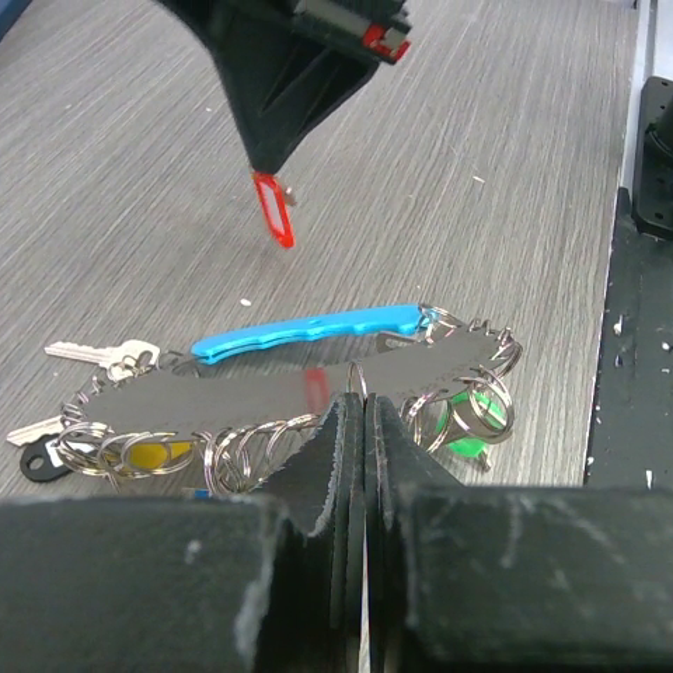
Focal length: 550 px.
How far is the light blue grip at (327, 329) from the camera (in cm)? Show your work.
Real size ≈ 10.8 cm
Edges: (192, 350), (421, 316)
Size in the image = √((421 − 192)² + (350 − 316)²) = 232 px
Distance = focal length × real size ÷ size in the image = 550 × 10.8 ÷ 232 = 25.6 cm
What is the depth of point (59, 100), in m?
0.367
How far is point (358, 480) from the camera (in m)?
0.088
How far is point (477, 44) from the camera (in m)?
0.484
